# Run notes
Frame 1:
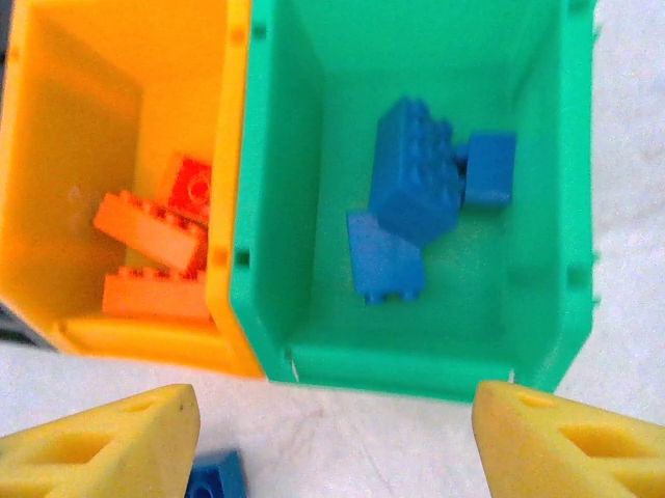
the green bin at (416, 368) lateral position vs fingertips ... Right by 3.4 cm.
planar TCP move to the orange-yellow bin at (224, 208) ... Left by 4.1 cm and up by 1.8 cm.
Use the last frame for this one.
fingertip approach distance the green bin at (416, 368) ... 6.0 cm.
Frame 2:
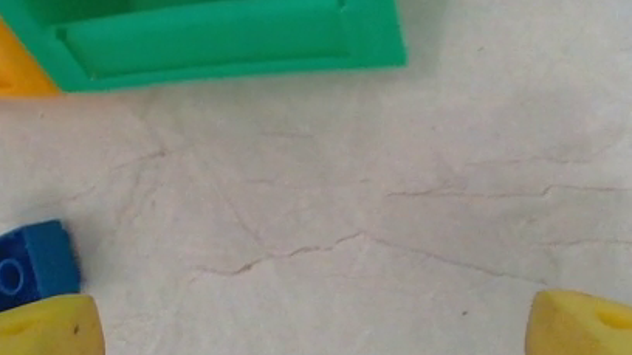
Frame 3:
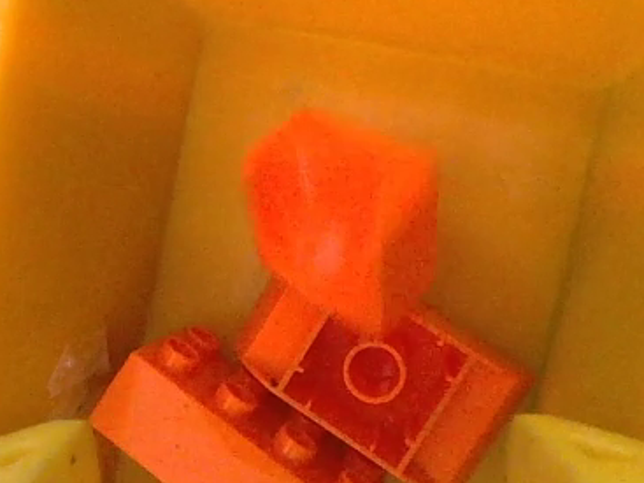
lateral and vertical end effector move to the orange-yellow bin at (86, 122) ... Left by 4.0 cm and up by 2.6 cm.
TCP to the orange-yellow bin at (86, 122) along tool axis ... 5.7 cm.
